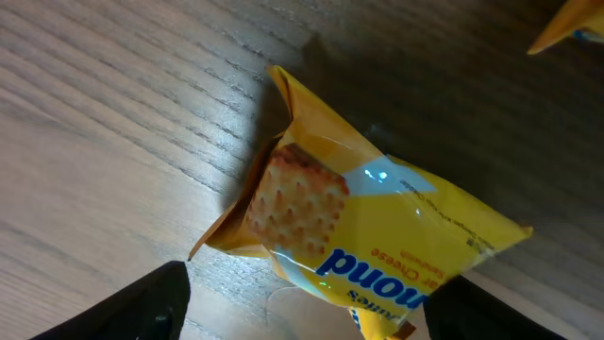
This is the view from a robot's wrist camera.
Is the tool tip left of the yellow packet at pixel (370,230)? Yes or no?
Yes.
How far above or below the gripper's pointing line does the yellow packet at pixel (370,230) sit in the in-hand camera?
Up: 3.0 centimeters.
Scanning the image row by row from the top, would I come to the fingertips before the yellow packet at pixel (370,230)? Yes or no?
No.
